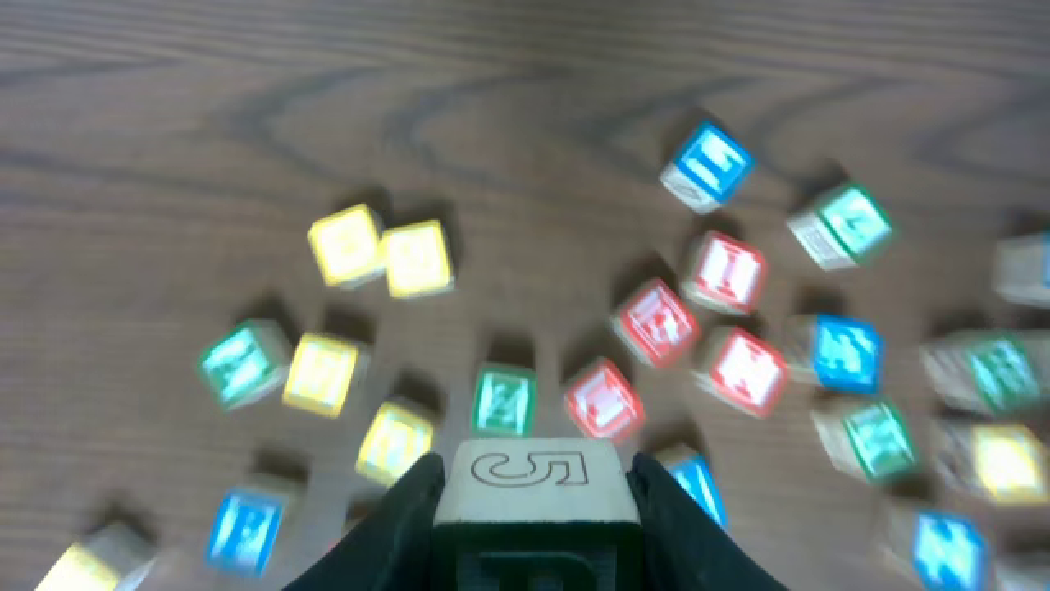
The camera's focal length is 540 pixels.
- Which side edge of the image, right or left, would the yellow cube at (345, 235) reach first if pushed sideways along the shortest route out?
= left
- If the left and right halves of the photo were swapped, would the yellow cube at (345, 235) end up in the left half?
= no
- If the image were displayed upside down on a monitor, which of the yellow cube at (345, 235) or the green-lettered cube at (504, 396) would a viewer see further up the screen?
= the green-lettered cube
- If a horizontal line sweeps down the photo from its top edge, which would it touch first, the green-lettered cube at (504, 396) or the yellow cube at (345, 235)?
= the yellow cube
